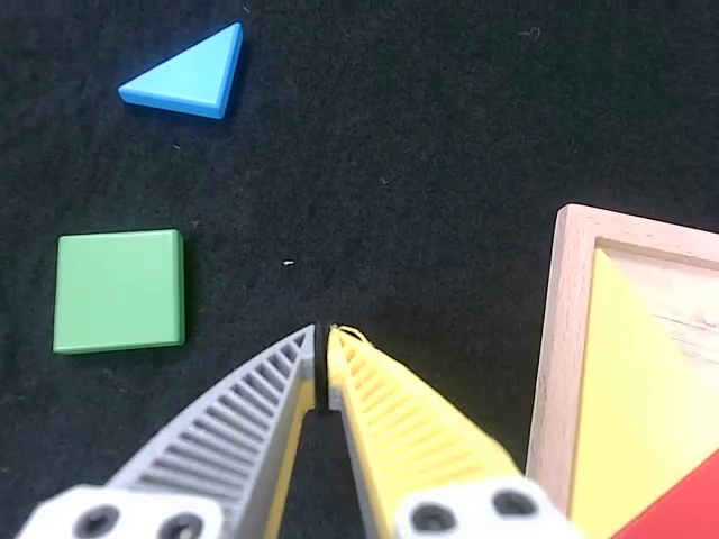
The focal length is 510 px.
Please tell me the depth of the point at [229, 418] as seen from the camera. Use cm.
10.0
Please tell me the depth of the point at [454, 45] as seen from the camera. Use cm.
18.9
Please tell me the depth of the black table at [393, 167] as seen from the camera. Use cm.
17.6
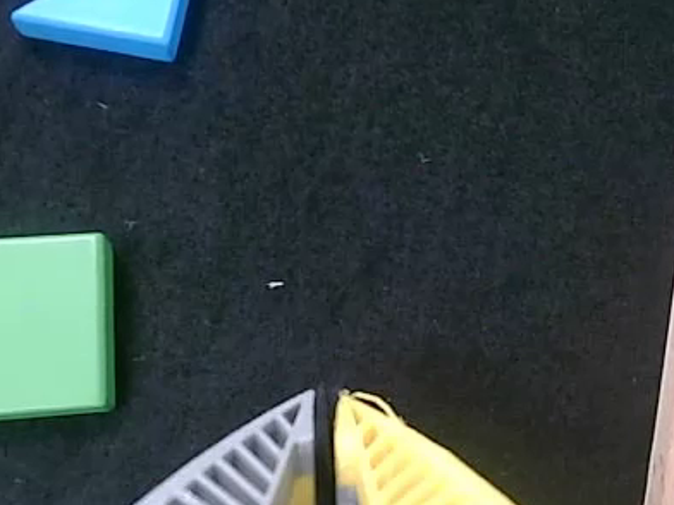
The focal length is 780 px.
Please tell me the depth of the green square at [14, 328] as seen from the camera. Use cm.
15.3
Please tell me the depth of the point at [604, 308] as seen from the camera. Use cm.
16.5
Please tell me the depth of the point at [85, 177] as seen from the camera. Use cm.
17.1
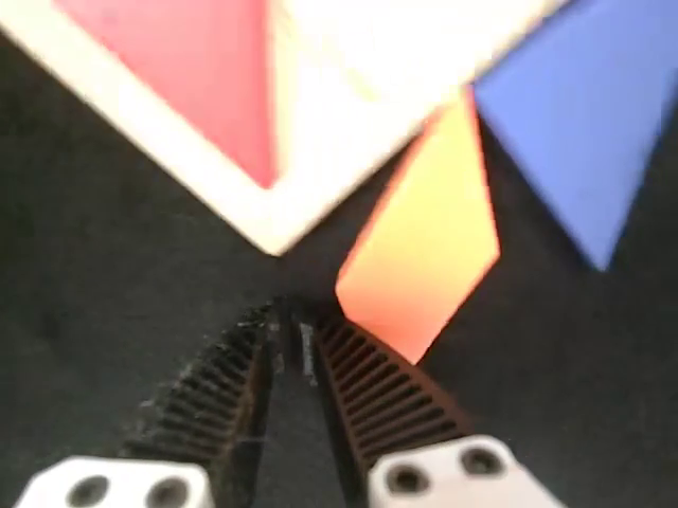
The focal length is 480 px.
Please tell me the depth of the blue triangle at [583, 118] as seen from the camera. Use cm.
8.9
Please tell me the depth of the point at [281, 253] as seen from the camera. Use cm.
10.7
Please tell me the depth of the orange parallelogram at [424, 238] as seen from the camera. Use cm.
10.2
